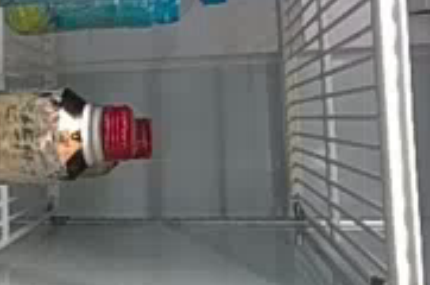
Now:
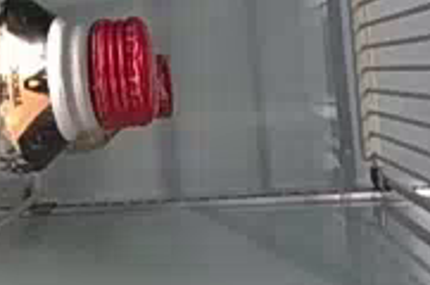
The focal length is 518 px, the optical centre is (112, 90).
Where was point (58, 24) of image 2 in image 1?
[88, 107]
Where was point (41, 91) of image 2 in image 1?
[78, 140]
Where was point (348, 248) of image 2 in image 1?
[258, 249]
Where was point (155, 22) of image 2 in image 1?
[149, 90]
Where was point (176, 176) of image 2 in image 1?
[158, 203]
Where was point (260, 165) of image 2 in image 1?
[219, 198]
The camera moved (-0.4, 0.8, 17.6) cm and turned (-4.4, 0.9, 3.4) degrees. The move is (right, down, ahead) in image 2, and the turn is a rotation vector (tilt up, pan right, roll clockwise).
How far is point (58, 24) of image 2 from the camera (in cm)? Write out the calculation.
Same point in image 1: (88, 107)
Lens distortion: small
With the camera's turn undone = (88, 107) rotated by (4.4, -0.9, -3.4) degrees = (80, 69)
Parallax in y = 69 - 24 = 45 px
Pixels from centre = 69 - 90 = -21 px
Depth = (focal length * move down - pixels from centre * move ahead) / parallax = (518 * 0.8 - (-21) * 17.6) / 45 = (414.4 - (-369.6)) / 45 = 784 / 45 = 17.4 cm
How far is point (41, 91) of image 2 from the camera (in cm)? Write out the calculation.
Same point in image 1: (78, 140)
Lens distortion: small
With the camera's turn undone = (78, 140) rotated by (4.4, -0.9, -3.4) degrees = (72, 102)
Parallax in x = 72 - 41 = 31 px
Pixels from centre = 72 - 112 = -40 px
Depth = (focal length * move right - pixels from centre * move ahead) / parallax = (518 * (-0.4) - (-40) * 17.6) / 31 = (-207.2 - (-704)) / 31 = 496.8 / 31 = 16.0 cm
